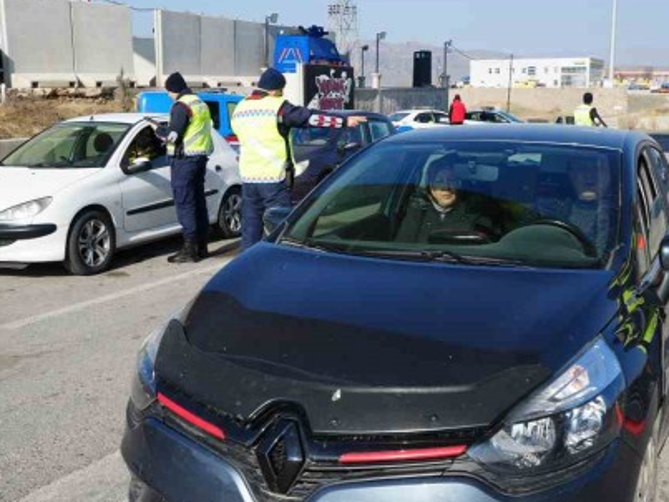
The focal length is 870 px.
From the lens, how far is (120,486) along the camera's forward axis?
3944 mm

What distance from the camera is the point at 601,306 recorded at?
2.92m

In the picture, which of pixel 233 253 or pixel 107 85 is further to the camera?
pixel 107 85

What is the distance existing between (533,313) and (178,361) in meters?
1.17

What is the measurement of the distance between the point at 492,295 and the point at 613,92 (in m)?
52.5

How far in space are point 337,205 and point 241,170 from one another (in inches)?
182

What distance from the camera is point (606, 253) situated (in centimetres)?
332

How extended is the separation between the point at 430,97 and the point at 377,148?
124ft

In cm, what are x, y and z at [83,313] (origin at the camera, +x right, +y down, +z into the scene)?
(-203, 51, 715)

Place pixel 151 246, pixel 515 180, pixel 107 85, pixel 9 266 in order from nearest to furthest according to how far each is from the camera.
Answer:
pixel 515 180 → pixel 9 266 → pixel 151 246 → pixel 107 85

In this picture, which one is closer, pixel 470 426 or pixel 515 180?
pixel 470 426

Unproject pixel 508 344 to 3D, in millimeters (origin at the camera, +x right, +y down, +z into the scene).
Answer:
(532, 286, 2632)

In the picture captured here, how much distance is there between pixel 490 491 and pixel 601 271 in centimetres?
120

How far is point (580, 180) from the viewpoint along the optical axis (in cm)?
376

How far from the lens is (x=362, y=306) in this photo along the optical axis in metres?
2.93

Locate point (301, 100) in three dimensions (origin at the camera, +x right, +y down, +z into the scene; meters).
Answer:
(-1.03, -4.73, 27.72)

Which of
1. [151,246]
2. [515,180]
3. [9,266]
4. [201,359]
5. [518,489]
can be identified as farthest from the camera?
[151,246]

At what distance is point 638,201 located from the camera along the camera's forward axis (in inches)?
145

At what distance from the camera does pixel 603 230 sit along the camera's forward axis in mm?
3449

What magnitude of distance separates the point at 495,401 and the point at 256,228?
6320mm

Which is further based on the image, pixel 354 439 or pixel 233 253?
pixel 233 253

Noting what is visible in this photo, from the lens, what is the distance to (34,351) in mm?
6086

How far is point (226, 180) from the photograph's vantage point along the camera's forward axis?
10.5 meters
